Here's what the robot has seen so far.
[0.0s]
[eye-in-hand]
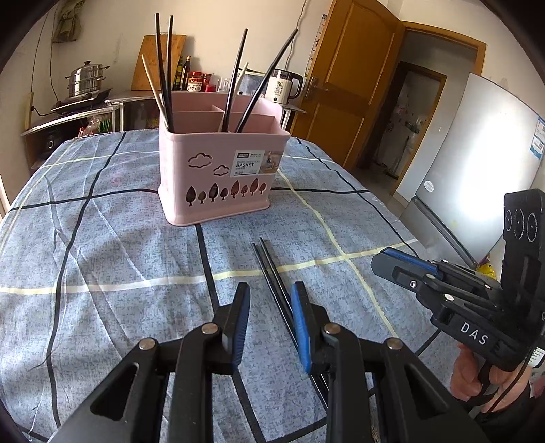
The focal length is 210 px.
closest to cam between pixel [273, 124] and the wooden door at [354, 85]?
Pixel [273, 124].

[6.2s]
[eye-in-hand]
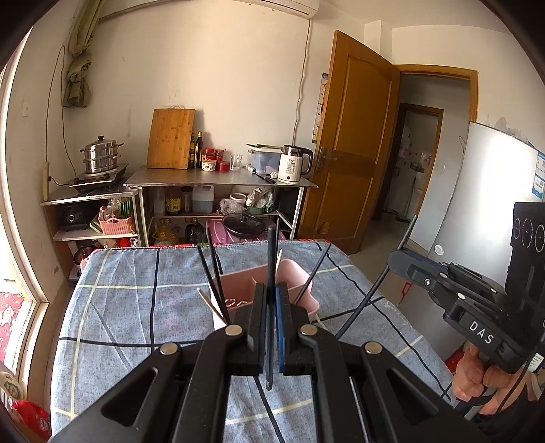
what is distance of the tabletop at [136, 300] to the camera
About 35.7 centimeters.

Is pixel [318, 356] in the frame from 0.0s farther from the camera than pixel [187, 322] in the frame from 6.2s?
No.

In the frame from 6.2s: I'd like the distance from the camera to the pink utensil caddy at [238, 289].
About 30.8 centimeters.

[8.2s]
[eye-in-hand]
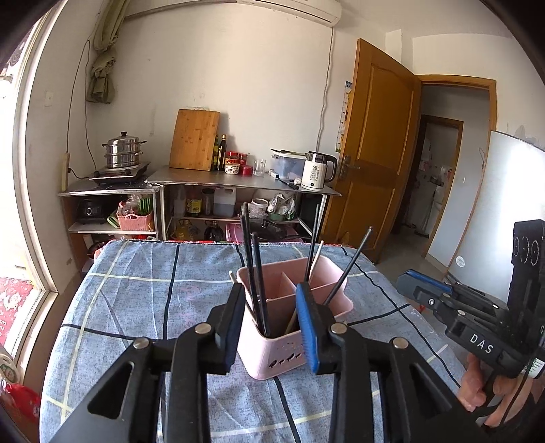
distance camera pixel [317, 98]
About 138.5 centimeters.

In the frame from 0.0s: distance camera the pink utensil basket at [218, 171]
About 21.2 centimeters.

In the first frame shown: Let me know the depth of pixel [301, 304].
About 9.0 centimeters.

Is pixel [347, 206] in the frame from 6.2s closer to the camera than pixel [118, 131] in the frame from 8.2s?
No.

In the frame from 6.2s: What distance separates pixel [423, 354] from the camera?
About 30.8 centimeters.

